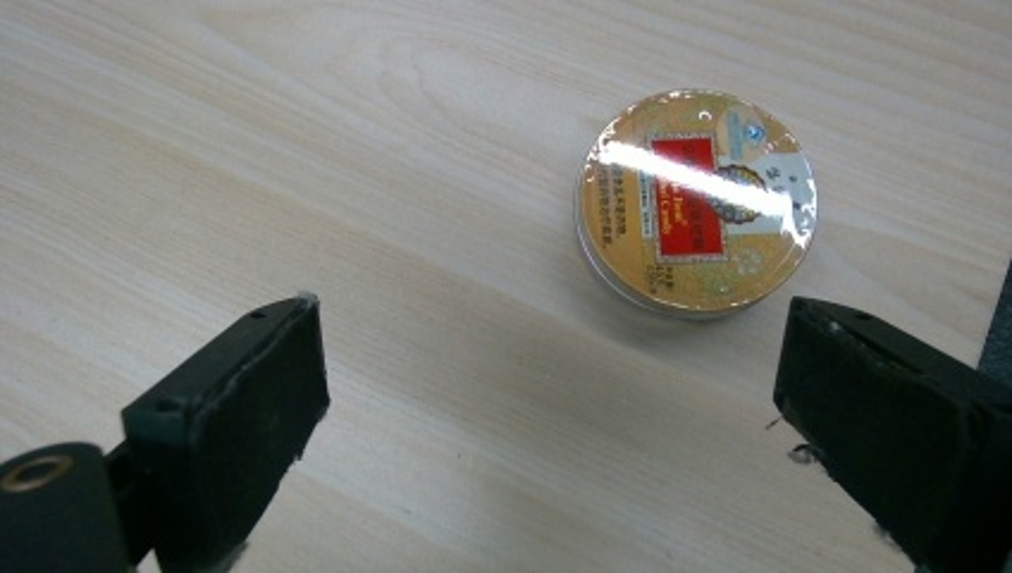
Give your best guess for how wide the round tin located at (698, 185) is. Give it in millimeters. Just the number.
70
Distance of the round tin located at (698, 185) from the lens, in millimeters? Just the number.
153
